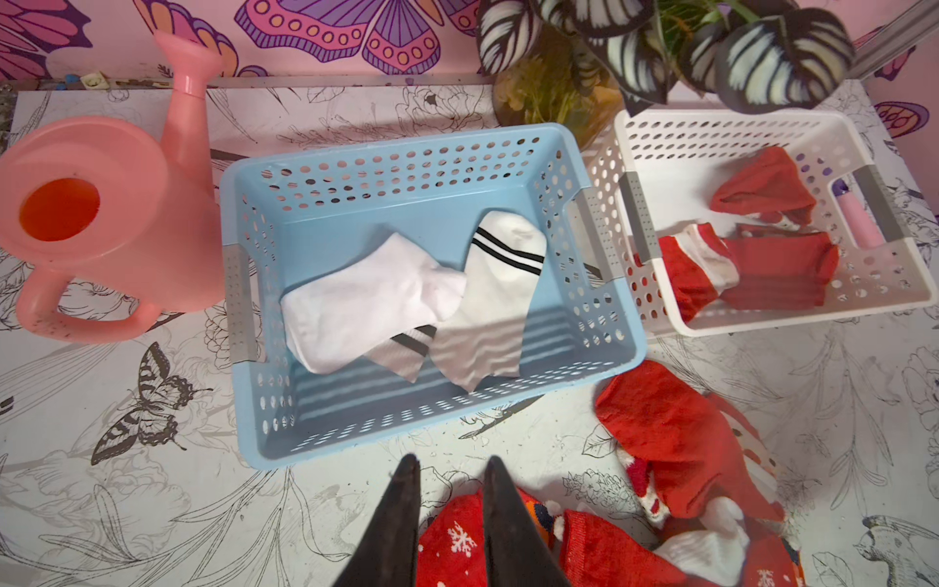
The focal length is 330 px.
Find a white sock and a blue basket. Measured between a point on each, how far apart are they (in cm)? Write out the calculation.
White sock: pixel (396, 292), depth: about 31.4 cm
Blue basket: pixel (314, 206), depth: about 32.1 cm
Gap in the image plane: about 11.2 cm
Depth gap = 32.1 - 31.4 = 0.7 cm
Total distance = sqrt(gap in the image plane^2 + depth gap^2) = sqrt(11.2^2 + 0.7^2) = 11.2 cm
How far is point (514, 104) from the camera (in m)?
0.373
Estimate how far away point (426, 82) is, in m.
0.419
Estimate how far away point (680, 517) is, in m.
0.290
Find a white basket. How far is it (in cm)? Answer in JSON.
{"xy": [680, 149], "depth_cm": 38.2}
